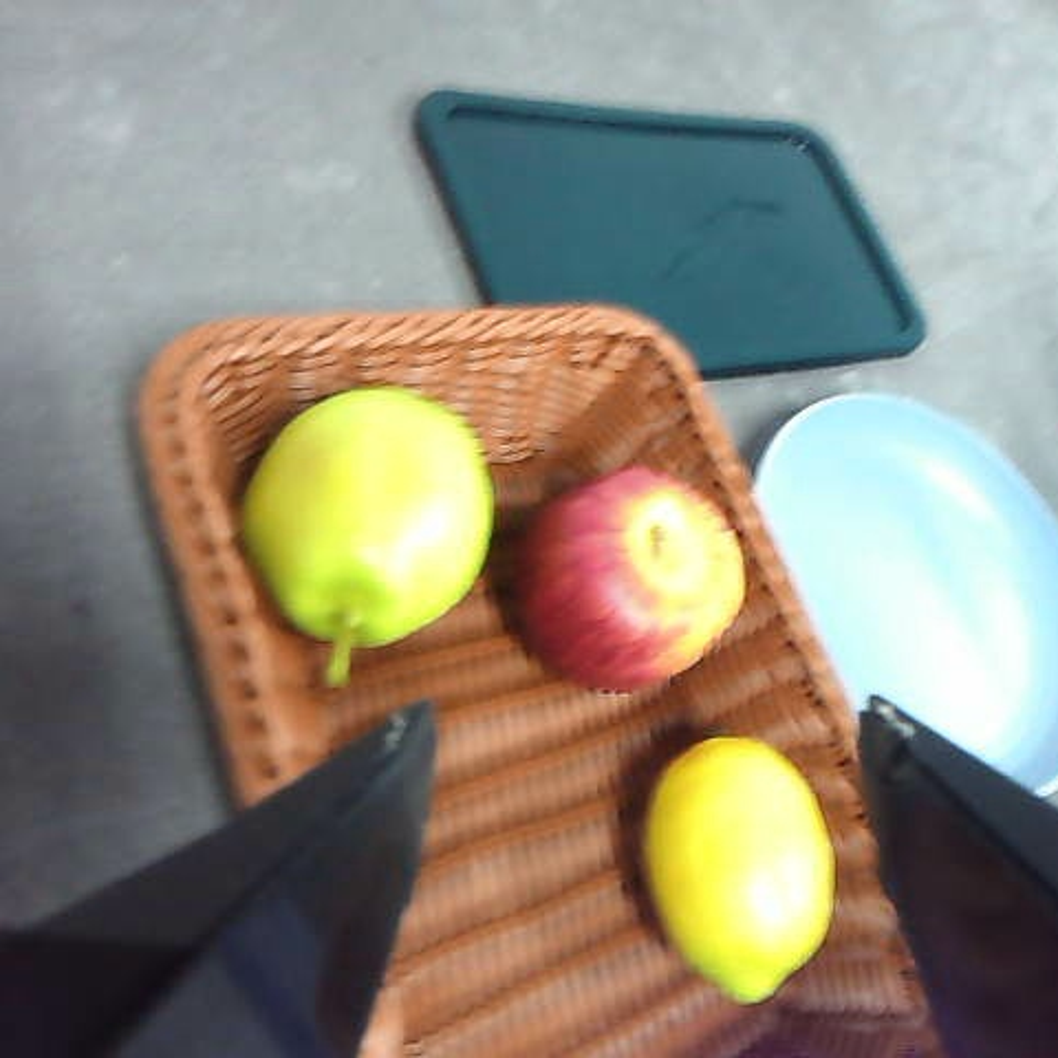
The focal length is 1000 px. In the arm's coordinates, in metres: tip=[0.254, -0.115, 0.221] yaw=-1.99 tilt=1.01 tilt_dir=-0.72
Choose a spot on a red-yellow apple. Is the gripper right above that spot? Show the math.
Red-yellow apple: at (629, 578)
Spot straight below the gripper: (339, 988)
Gap right in the image ≈ 0.055 m
Gap up in the image ≈ 0.109 m
Image right, in the arm's axes = (cos(yaw), sin(yaw)) = (cos(-1.99), sin(-1.99)) = (-0.407, -0.913)
Image up, in the arm's axes = (-sin(yaw), cos(yaw)) = (0.913, -0.407)
Move = gap right × image right + gap up × image up = 0.055 × (-0.407, -0.913) + 0.109 × (0.913, -0.407) = (0.077, -0.095) m
Goal = tip + move = (0.254, -0.115) + (0.077, -0.095) = (0.331, -0.210) m
Distance to move = √(0.077² + (-0.095)²) = 0.122 m
Lined up (within 0.02 m)? 0.122 ≥ 0.02, so no
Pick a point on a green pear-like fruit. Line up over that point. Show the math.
Green pear-like fruit: at (364, 514)
Spot straight below the gripper: (339, 988)
Gap right in the image ≈ -0.028 m (as if seen from straight overhead; perspective puts the point's pixel right of the landing spot)
Gap up in the image ≈ 0.106 m
Image right, in the arm's axes = (cos(yaw), sin(yaw)) = (cos(-1.99), sin(-1.99)) = (-0.407, -0.913)
Image up, in the arm's axes = (-sin(yaw), cos(yaw)) = (0.913, -0.407)
Move = gap right × image right + gap up × image up = -0.028 × (-0.407, -0.913) + 0.106 × (0.913, -0.407) = (0.108, -0.018) m
Goal = tip + move = (0.254, -0.115) + (0.108, -0.018) = (0.362, -0.133) m
Distance to move = √(0.108² + (-0.018)²) = 0.109 m
Lined up to begin with (within 0.02 m)? 0.109 ≥ 0.02, so no
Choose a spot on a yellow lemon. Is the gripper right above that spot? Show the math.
Yellow lemon: at (741, 867)
Spot straight below the gripper: (339, 988)
Gap right in the image ≈ 0.101 m
Gap up in the image ≈ 0.030 m
Image right, in the arm's axes = (cos(yaw), sin(yaw)) = (cos(-1.99), sin(-1.99)) = (-0.407, -0.913)
Image up, in the arm's axes = (-sin(yaw), cos(yaw)) = (0.913, -0.407)
Move = gap right × image right + gap up × image up = 0.101 × (-0.407, -0.913) + 0.030 × (0.913, -0.407) = (-0.014, -0.104) m
Goal = tip + move = (0.254, -0.115) + (-0.014, -0.104) = (0.240, -0.219) m
Distance to move = √((-0.014)² + (-0.104)²) = 0.105 m
Lined up (within 0.02 m)? 0.105 ≥ 0.02, so no
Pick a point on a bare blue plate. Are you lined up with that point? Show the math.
Bare blue plate: at (931, 583)
Spot straight below the gripper: (339, 988)
Gap right in the image ≈ 0.250 m
Gap up in the image ≈ 0.197 m
Image right, in the arm's axes = (cos(yaw), sin(yaw)) = (cos(-1.99), sin(-1.99)) = (-0.407, -0.913)
Image up, in the arm's axes = (-sin(yaw), cos(yaw)) = (0.913, -0.407)
Move = gap right × image right + gap up × image up = 0.250 × (-0.407, -0.913) + 0.197 × (0.913, -0.407) = (0.078, -0.308) m
Goal = tip + move = (0.254, -0.115) + (0.078, -0.308) = (0.332, -0.423) m
Distance to move = √(0.078² + (-0.308)²) = 0.318 m
Lined up (within 0.02 m)? 0.318 ≥ 0.02, so no
